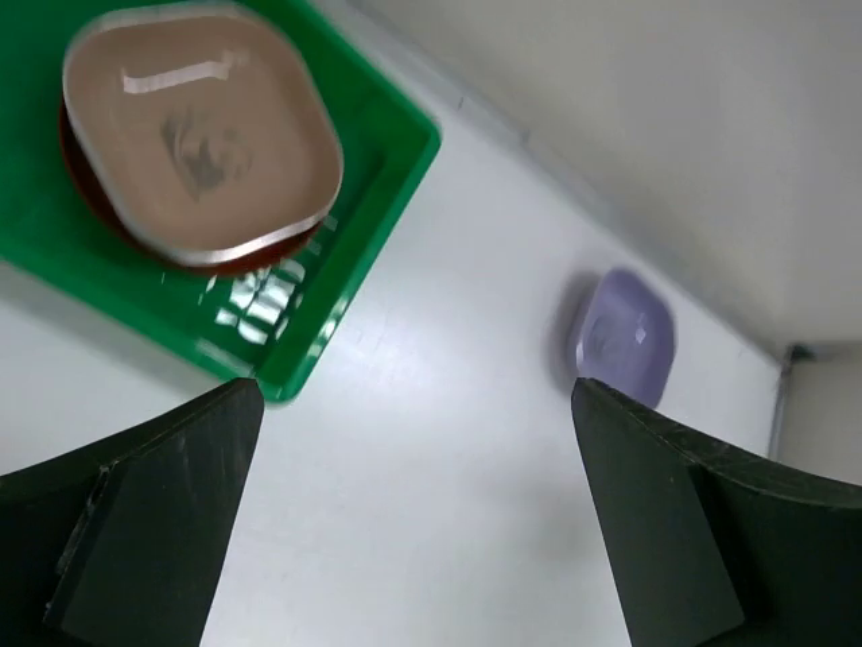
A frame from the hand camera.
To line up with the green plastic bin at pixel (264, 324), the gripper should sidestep left.
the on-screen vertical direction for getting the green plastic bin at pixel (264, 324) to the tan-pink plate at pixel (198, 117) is up
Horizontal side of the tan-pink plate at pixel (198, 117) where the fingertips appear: right
